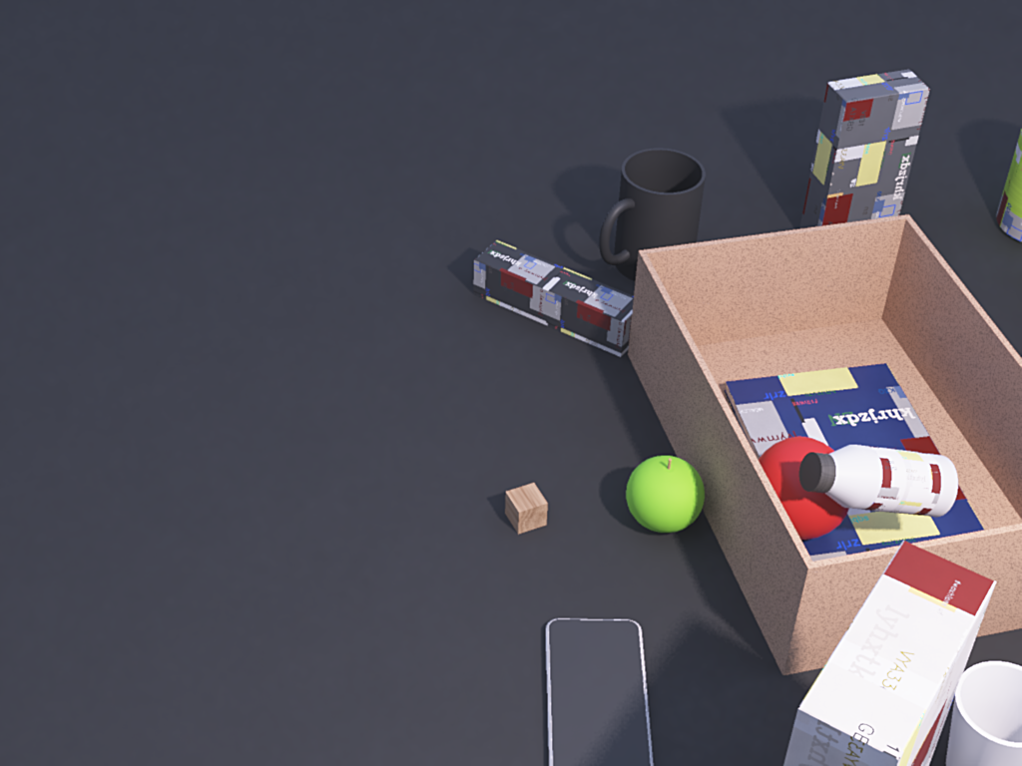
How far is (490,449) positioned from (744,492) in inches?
9.77

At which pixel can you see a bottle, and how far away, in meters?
(882, 480), 1.110 meters

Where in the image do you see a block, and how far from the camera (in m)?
(526,508), 1.203 m

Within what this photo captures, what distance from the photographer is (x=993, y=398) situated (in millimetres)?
1255

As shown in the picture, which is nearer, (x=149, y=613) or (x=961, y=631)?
(x=961, y=631)

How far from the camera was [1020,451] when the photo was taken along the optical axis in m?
1.225

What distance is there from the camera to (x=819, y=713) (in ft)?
2.695

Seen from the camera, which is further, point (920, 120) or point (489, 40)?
point (489, 40)

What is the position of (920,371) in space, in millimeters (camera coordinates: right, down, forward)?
(378, -11, 1374)

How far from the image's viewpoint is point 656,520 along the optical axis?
1190 millimetres

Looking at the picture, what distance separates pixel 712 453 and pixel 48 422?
57.5 centimetres

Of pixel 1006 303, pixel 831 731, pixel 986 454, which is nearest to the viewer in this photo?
pixel 831 731

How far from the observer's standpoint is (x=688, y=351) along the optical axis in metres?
1.219

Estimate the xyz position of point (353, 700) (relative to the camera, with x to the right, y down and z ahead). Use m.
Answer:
(-0.115, 0.232, 1.088)

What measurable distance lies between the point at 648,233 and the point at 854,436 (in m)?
0.288

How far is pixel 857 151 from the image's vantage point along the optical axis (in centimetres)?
144.0

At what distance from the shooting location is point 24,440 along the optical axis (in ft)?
4.206

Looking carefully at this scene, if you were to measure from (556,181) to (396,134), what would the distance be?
0.645ft

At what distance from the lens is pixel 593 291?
1.390 meters
